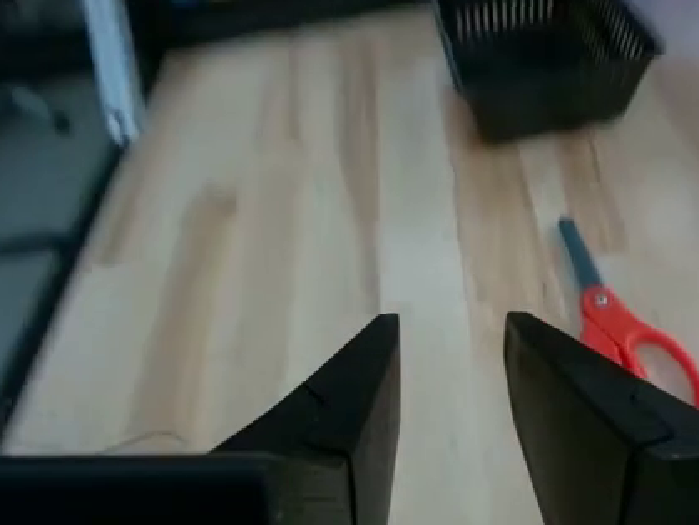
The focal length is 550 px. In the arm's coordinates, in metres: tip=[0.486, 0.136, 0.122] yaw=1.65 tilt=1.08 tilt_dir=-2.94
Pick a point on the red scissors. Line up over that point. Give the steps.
Red scissors: at (629, 330)
Where the gripper would land: (515, 523)
Error right in the image ~ 0.060 m
Error up in the image ~ 0.075 m
Image right, in the arm's axes = (cos(yaw), sin(yaw)) = (cos(1.65), sin(1.65)) = (-0.079, 0.997)
Image up, in the arm's axes = (-sin(yaw), cos(yaw)) = (-0.997, -0.079)
Move = error right * image right + error up * image up = 0.060 * (-0.079, 0.997) + 0.075 * (-0.997, -0.079) = (-0.080, 0.054) m
Goal = tip + move = (0.486, 0.136) + (-0.080, 0.054) = (0.406, 0.190) m
Length of the move = sqrt((-0.080)**2 + 0.054**2) = 0.097 m
Lined up already (within 0.02 m)? 0.097 >= 0.02, so no
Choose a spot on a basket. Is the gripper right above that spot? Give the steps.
Basket: at (547, 44)
Where the gripper would land: (515, 523)
Error right in the image ~ 0.064 m
Error up in the image ~ 0.321 m
Image right, in the arm's axes = (cos(yaw), sin(yaw)) = (cos(1.65), sin(1.65)) = (-0.079, 0.997)
Image up, in the arm's axes = (-sin(yaw), cos(yaw)) = (-0.997, -0.079)
Move = error right * image right + error up * image up = 0.064 * (-0.079, 0.997) + 0.321 * (-0.997, -0.079) = (-0.325, 0.038) m
Goal = tip + move = (0.486, 0.136) + (-0.325, 0.038) = (0.161, 0.174) m
Length of the move = sqrt((-0.325)**2 + 0.038**2) = 0.327 m
Lined up (within 0.02 m)? 0.327 >= 0.02, so no
